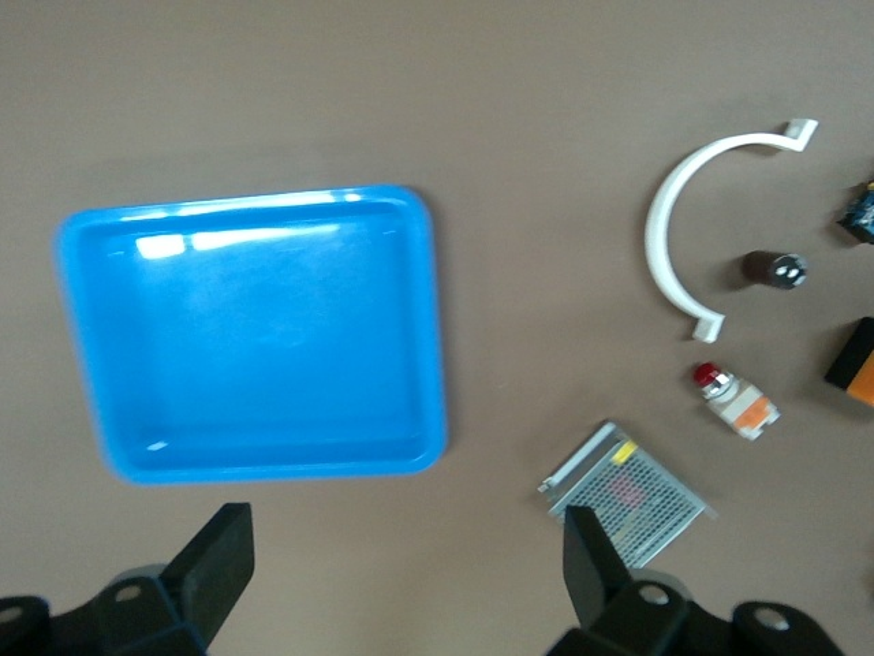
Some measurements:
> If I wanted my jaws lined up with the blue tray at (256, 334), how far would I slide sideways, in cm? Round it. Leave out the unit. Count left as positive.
17
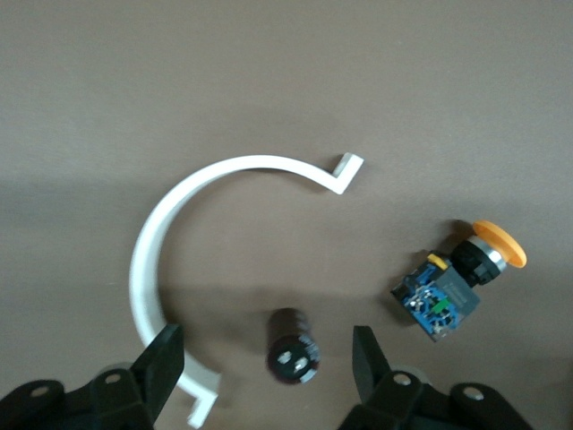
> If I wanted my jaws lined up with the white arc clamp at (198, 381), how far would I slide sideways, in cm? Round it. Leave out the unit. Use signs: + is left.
5
